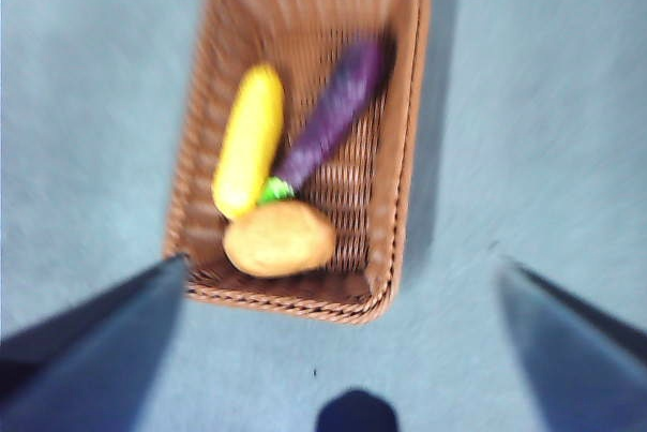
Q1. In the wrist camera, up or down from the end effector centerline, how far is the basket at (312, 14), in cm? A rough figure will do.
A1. 5 cm up relative to the gripper axis.

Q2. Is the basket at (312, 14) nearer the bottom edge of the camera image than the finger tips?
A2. No.

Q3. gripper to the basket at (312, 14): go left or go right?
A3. The basket at (312, 14)? left.

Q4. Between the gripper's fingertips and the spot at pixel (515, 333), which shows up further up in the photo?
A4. The gripper's fingertips are further up in the photo.

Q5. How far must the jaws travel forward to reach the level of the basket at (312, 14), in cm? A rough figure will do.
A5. 36 cm.

